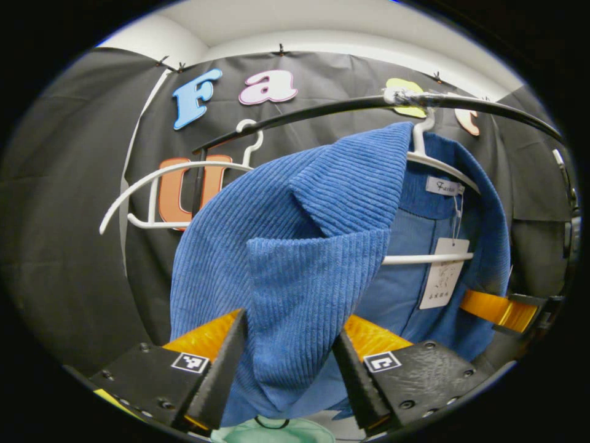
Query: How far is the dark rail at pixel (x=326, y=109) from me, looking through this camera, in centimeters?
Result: 17.7 cm
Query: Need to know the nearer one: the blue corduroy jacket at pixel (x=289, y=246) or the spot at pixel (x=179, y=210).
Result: the blue corduroy jacket at pixel (x=289, y=246)
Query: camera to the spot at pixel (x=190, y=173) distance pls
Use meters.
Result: 0.574 m
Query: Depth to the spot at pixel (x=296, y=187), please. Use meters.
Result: 0.102 m
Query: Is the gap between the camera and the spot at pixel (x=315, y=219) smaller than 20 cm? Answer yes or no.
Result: yes
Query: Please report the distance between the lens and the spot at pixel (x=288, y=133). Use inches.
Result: 21.3 in
